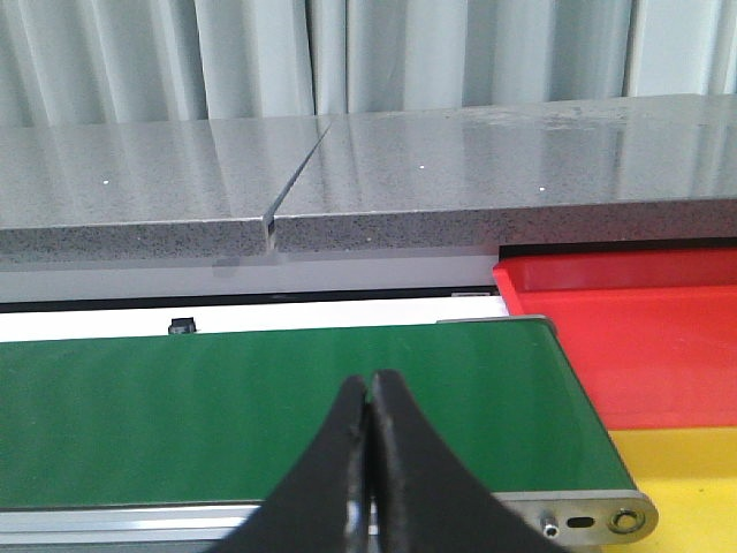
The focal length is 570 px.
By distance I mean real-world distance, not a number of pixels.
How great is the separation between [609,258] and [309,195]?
0.997 ft

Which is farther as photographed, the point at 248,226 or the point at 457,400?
the point at 248,226

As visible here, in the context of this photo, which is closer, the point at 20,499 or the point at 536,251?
the point at 20,499

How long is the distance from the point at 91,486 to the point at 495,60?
3.288ft

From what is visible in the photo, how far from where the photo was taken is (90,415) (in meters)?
0.321

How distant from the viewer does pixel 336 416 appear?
9.5cm

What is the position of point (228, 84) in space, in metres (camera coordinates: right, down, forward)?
(-0.267, -0.348, 1.113)

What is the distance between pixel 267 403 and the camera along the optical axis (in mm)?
320

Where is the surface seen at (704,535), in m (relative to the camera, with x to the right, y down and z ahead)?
(0.178, 0.143, 0.299)

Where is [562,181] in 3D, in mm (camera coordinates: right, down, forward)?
(203, -84, 585)

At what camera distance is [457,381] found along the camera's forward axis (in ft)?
1.072

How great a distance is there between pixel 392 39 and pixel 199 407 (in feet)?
2.993

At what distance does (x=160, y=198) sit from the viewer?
24.17 inches

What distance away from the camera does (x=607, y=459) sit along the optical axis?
267 mm

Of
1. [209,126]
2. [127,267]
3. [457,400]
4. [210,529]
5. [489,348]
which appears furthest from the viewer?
[209,126]

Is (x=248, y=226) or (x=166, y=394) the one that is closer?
(x=166, y=394)

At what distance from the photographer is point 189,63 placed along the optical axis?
3.638ft

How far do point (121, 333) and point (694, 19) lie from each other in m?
1.059

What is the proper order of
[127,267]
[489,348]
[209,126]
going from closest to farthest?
1. [489,348]
2. [127,267]
3. [209,126]

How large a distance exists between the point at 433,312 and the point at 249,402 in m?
0.261

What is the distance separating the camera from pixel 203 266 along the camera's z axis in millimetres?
571

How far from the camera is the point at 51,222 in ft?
1.836

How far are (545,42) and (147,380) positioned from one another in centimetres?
95.1
